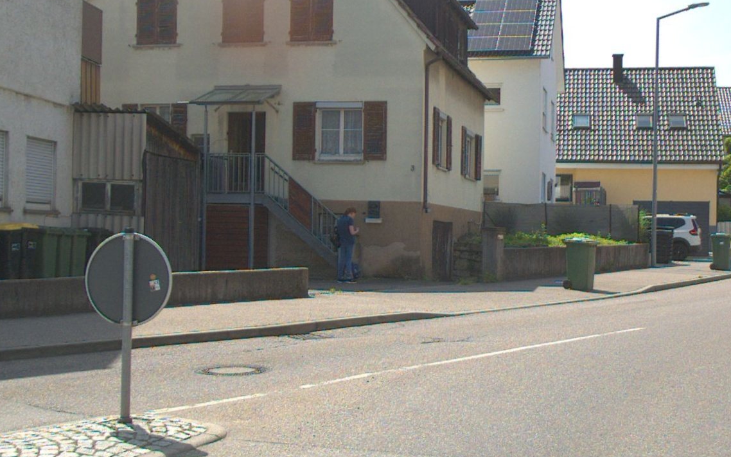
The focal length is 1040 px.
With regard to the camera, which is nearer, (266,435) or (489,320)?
(266,435)

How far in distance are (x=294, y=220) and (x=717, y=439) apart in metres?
17.6

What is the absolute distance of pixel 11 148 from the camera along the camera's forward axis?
60.9 feet

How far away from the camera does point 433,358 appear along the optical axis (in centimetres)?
1081

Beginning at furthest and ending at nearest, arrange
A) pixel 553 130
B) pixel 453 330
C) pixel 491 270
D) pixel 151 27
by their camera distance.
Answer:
1. pixel 553 130
2. pixel 151 27
3. pixel 491 270
4. pixel 453 330

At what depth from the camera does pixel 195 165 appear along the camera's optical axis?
23.9m

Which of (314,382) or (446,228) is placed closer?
(314,382)

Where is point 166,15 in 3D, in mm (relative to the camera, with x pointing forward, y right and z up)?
(26033, -4919, 5036)

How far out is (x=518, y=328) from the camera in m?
14.1

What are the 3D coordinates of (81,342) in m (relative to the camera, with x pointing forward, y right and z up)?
(11.74, -3.14, -1.21)

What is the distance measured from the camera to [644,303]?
18841 millimetres

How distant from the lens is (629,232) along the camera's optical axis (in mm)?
32188

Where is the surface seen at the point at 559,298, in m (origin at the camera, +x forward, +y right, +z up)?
(19.79, 3.73, -1.28)

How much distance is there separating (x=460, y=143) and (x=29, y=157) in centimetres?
1304

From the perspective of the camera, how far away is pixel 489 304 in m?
18.4

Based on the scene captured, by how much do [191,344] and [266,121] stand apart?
13.6 metres

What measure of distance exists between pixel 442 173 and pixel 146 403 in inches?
731

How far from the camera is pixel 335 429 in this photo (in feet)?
23.7

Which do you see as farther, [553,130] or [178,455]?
[553,130]

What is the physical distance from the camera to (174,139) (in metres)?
22.6

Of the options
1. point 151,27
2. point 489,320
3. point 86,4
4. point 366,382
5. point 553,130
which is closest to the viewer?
point 366,382

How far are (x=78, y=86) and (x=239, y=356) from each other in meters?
11.3

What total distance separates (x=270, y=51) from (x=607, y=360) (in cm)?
1639
